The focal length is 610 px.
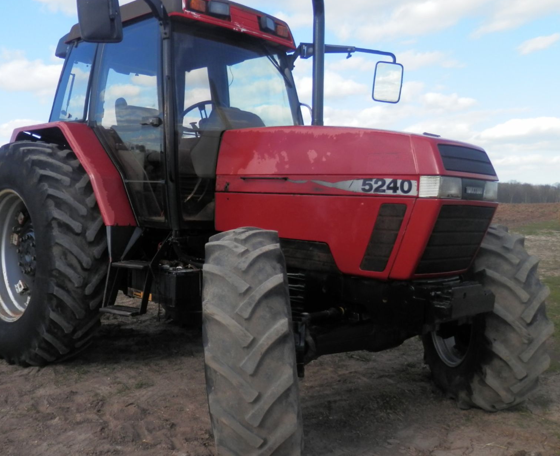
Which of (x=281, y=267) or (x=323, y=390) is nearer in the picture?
(x=281, y=267)

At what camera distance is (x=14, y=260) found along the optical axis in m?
4.65

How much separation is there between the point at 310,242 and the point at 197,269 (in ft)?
2.79

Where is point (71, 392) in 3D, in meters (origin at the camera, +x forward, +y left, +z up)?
(3.62, 1.25, -0.98)

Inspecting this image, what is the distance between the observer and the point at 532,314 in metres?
3.38

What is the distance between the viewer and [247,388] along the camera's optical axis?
250 cm

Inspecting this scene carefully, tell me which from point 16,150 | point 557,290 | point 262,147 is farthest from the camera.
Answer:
point 557,290

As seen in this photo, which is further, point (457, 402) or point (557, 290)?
point (557, 290)

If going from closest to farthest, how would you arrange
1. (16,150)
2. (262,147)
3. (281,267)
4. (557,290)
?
1. (281,267)
2. (262,147)
3. (16,150)
4. (557,290)

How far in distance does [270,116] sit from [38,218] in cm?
167

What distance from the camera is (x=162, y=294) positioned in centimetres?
368

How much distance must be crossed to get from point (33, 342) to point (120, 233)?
92 centimetres

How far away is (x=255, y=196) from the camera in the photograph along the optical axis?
3364 millimetres

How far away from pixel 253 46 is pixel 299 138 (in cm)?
127

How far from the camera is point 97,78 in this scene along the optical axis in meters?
4.27

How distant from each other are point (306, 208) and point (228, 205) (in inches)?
22.9

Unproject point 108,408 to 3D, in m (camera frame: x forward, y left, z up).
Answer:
(3.39, 0.96, -1.01)

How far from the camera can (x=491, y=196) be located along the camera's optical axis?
10.7 ft

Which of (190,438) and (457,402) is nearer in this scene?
(190,438)

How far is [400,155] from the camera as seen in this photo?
2880 mm

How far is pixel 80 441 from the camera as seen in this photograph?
2949mm

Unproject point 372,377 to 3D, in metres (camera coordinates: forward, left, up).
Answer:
(4.12, -0.62, -1.00)

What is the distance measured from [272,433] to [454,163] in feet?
4.94
